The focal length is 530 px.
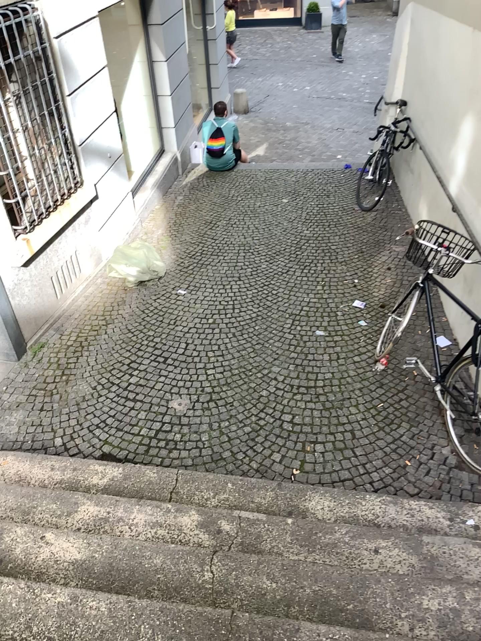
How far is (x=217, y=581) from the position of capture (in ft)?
6.98

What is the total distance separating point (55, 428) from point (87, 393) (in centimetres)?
37

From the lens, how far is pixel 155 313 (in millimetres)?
4590

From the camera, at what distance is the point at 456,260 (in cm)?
409

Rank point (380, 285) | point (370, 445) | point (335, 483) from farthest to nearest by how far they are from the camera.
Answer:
point (380, 285) > point (370, 445) > point (335, 483)

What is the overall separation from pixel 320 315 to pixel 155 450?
1907 mm

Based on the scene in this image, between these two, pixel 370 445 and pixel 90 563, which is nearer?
pixel 90 563

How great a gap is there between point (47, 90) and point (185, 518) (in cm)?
324

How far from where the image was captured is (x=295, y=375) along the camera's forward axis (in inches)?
153

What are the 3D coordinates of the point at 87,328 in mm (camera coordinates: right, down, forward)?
(-1258, 119, 4398)

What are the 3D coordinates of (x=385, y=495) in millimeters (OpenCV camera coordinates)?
(794, 988, 2877)

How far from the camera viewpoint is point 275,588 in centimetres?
209

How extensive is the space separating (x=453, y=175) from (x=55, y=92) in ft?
10.2

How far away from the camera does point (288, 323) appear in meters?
4.45

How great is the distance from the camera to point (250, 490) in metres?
2.88

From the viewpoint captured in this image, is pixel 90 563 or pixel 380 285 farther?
pixel 380 285

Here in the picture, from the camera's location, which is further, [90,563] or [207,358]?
[207,358]

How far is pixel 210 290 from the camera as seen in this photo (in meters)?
4.87

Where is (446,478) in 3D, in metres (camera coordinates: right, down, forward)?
(1.19, 0.95, 3.06)

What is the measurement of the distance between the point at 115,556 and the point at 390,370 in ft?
7.78

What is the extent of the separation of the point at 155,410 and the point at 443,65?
3.69 meters

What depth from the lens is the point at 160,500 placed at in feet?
8.93

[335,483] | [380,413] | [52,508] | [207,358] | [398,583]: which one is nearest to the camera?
[398,583]
